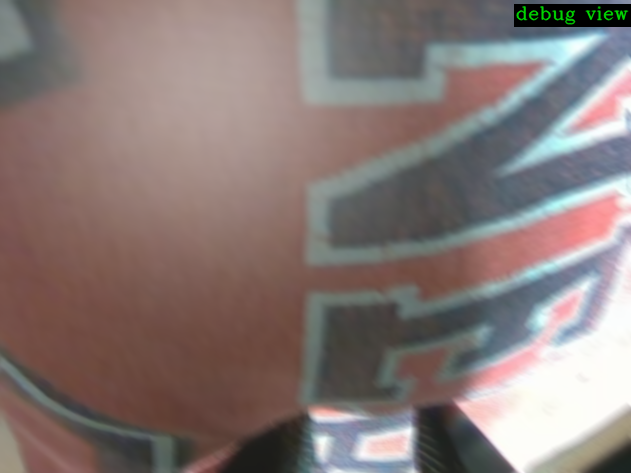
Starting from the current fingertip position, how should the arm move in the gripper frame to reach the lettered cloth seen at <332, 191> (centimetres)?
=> 0.3 cm left, 5.2 cm up and 1.7 cm back
